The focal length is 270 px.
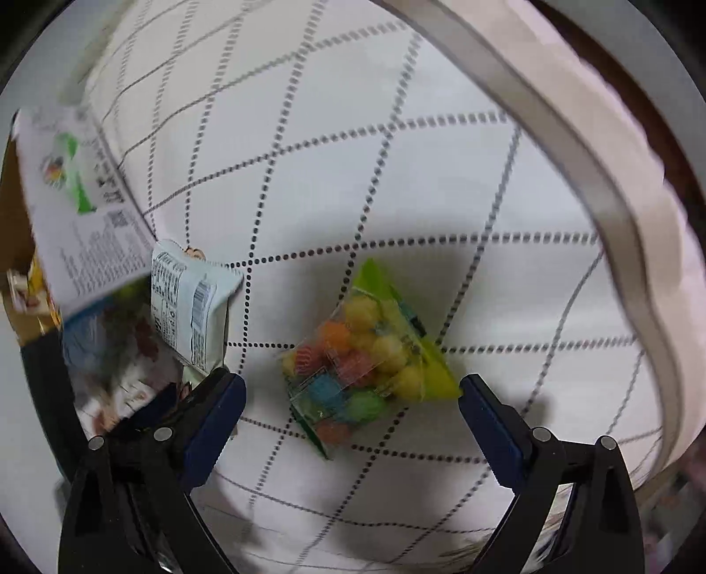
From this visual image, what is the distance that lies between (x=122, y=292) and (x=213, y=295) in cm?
9.3

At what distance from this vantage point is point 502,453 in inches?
2.68

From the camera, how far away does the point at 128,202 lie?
0.164m

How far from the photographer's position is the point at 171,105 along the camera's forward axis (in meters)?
0.122

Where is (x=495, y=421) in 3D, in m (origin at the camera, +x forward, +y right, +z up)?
(0.076, 0.047, -0.038)

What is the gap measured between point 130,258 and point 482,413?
24.6 cm

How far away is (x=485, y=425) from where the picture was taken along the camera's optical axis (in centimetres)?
8.3

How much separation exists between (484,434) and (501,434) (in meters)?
0.013

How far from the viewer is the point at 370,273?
0.436 ft

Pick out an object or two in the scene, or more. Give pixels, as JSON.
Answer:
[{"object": "white printed packet", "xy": [84, 207]}]

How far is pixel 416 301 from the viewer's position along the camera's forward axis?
0.130 metres

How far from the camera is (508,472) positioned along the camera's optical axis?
2.42 inches

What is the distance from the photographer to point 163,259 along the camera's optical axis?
0.563 feet

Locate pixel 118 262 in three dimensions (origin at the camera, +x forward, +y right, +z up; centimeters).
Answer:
(15.3, -18.2, 3.4)
